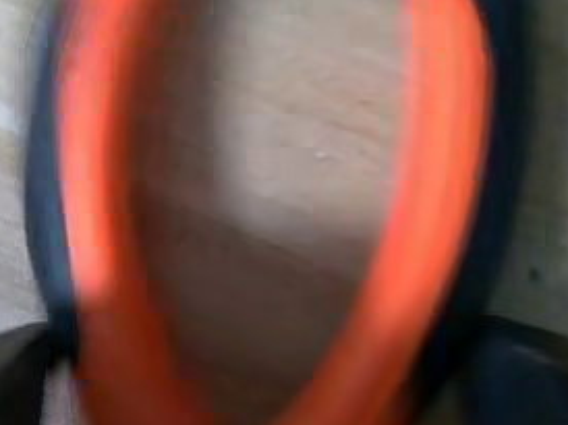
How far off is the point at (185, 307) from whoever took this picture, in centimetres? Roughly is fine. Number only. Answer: 10
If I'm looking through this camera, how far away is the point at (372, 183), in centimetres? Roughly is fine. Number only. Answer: 11
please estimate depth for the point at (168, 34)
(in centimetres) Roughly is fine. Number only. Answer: 10
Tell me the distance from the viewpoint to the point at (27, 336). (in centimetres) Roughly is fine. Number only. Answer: 9
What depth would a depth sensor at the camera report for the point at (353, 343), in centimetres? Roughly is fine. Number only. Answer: 9
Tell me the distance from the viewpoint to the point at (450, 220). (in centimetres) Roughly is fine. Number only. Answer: 9
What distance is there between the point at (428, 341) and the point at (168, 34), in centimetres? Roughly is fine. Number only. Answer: 5
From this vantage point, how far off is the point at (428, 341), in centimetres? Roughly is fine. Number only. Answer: 9
